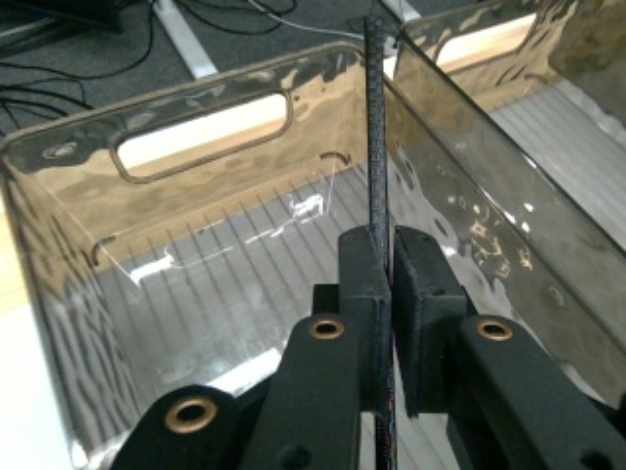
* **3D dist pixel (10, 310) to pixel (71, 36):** 138.8 centimetres
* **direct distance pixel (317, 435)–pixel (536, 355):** 3.6 centimetres
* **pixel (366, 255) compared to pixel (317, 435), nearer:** pixel (317, 435)
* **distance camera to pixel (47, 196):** 18.4 centimetres
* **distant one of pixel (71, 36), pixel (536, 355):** pixel (71, 36)
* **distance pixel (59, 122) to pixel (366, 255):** 14.1 centimetres
